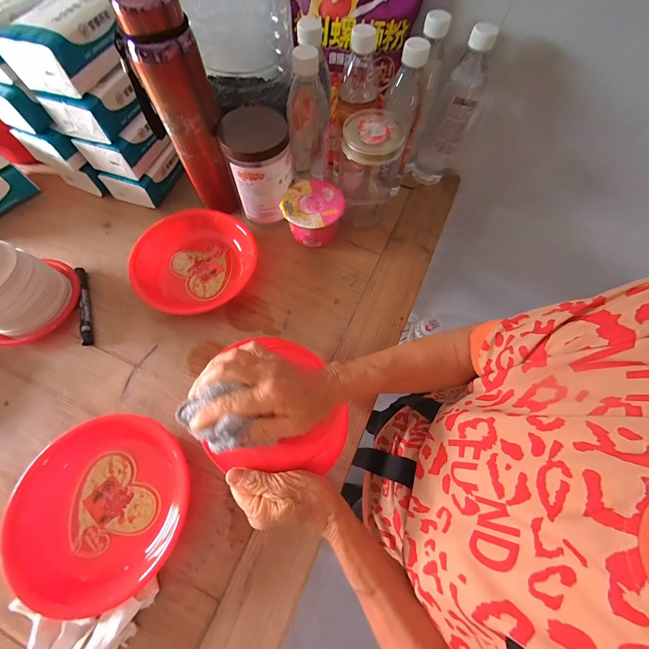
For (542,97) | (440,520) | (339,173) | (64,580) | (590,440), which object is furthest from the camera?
(339,173)

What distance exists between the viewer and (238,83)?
47.0 centimetres

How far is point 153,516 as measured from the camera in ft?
1.162

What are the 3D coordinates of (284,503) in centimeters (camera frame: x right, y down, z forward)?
(-3.8, 16.9, 27.9)

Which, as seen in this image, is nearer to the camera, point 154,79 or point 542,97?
point 154,79

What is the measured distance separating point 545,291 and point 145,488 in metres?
0.890

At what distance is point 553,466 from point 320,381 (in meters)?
0.192

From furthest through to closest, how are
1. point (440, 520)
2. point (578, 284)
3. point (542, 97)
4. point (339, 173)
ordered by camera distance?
point (578, 284) → point (339, 173) → point (542, 97) → point (440, 520)

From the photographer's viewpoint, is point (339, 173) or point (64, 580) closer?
point (64, 580)

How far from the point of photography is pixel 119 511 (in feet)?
1.168

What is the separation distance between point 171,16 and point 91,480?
0.544m

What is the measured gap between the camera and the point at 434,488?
0.997ft

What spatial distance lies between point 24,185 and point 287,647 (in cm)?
138.1

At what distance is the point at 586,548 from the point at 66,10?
0.709 metres

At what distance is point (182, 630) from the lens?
1.070ft

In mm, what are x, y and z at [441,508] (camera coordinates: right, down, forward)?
(114, 179, 288)

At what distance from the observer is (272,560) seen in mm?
349

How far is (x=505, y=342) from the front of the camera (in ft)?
0.978

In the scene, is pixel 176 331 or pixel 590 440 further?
pixel 176 331

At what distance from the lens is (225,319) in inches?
18.37

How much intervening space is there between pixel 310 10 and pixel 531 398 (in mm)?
577

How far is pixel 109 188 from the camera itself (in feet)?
1.707

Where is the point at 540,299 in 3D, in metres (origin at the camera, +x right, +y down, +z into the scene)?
(0.546, -0.064, 0.746)
